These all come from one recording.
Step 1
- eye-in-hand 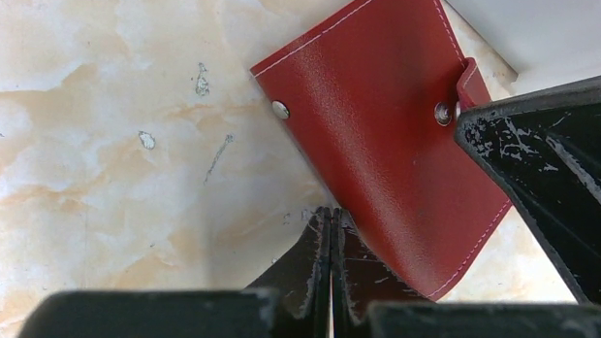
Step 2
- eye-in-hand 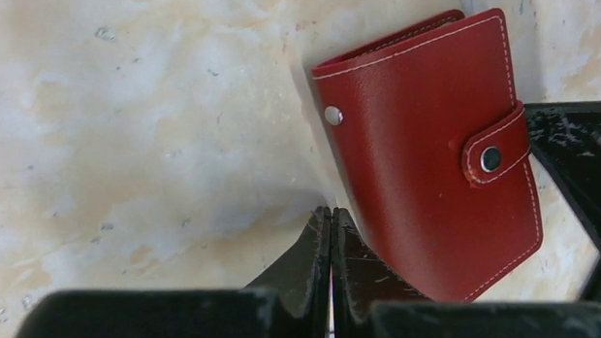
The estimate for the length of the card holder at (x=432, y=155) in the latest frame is 11.1 centimetres.
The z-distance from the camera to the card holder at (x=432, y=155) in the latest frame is 15.0 centimetres.
